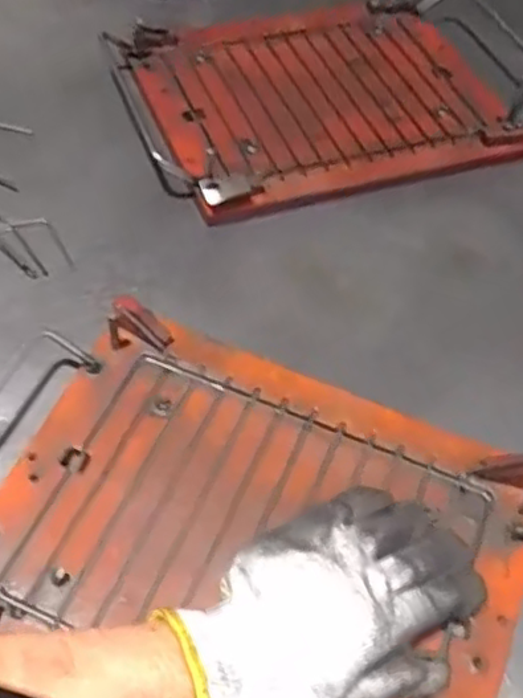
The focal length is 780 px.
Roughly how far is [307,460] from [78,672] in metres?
0.21

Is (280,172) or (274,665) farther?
(280,172)

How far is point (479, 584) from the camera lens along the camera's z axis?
0.44 m

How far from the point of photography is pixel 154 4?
79.2cm

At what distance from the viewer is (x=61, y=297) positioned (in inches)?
22.05

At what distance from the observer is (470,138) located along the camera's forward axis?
67.3 centimetres

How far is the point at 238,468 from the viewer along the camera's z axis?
478 mm

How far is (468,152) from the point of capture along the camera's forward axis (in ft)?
2.19

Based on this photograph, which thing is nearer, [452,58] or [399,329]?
[399,329]

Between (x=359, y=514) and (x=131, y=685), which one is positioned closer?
(x=131, y=685)

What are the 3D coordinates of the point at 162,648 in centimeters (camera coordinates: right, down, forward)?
(-4.5, 13.6, 34.4)

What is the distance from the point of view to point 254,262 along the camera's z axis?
0.59 metres

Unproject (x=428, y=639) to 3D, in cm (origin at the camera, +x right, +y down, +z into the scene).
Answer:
(9.2, 16.0, 42.4)

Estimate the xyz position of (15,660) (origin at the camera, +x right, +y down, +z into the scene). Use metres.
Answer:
(-0.102, 0.129, 0.311)

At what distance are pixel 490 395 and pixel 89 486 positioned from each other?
0.913 ft

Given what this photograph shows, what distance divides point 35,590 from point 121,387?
0.466 ft

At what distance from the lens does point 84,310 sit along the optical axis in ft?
1.83

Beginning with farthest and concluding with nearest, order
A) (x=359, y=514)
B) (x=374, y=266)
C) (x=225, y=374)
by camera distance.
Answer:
1. (x=374, y=266)
2. (x=225, y=374)
3. (x=359, y=514)

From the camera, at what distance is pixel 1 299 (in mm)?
550

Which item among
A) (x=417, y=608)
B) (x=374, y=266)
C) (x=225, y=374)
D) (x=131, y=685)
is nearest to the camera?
(x=131, y=685)

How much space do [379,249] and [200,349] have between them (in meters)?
0.17

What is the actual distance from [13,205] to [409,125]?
0.34m

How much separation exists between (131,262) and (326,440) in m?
0.21
